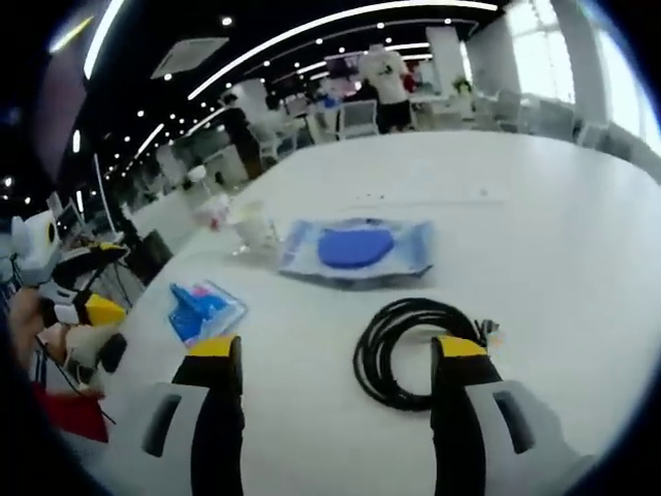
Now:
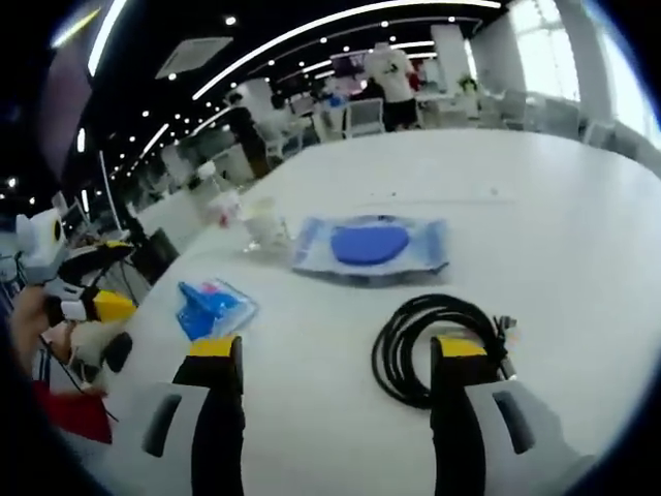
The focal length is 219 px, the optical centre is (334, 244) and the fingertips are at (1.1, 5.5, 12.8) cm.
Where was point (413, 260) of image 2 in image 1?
[398, 263]
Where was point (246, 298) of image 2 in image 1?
[235, 300]
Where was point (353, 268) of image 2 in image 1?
[338, 271]
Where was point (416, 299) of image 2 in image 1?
[398, 302]
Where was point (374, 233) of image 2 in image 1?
[361, 235]
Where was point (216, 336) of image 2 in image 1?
[206, 337]
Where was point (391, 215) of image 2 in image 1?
[378, 218]
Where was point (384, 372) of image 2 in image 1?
[365, 374]
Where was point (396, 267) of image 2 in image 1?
[380, 270]
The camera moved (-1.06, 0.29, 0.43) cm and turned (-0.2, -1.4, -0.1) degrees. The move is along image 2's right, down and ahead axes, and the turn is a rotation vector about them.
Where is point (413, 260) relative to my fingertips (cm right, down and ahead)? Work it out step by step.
Same point in image 1: (398, 263)
Lens distortion: small
With the camera's turn undone = (398, 263) rotated by (0.2, 1.4, 0.1) degrees = (404, 262)
Disparity in x = 404 - 413 = -9 px, too small to triangulate
Depth by eye ≈ 24.1 cm
Right of the camera ≈ 9.1 cm
Down from the camera ≈ 2.0 cm
Offset = (right, down, depth) - fingertips = (9.1, 2.0, 24.1) - (1.1, 5.5, 12.8) = (8.0, -3.5, 11.3) cm
Would the fingertips close on that exact spot? no
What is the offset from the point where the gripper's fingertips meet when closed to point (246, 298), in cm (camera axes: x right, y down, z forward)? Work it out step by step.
Same point in image 1: (235, 300)
Lens distortion: small
With the camera's turn undone = (235, 300) rotated by (0.2, 1.4, 0.1) degrees = (241, 298)
Disparity in x = 241 - 246 = -5 px, too small to triangulate
Depth by eye ≈ 27.6 cm
Right of the camera ≈ -12.1 cm
Down from the camera ≈ 7.4 cm
Offset = (right, down, depth) - fingertips = (-12.1, 7.4, 27.6) - (1.1, 5.5, 12.8) = (-13.2, 1.9, 14.8) cm
Would the fingertips close on that exact spot? no
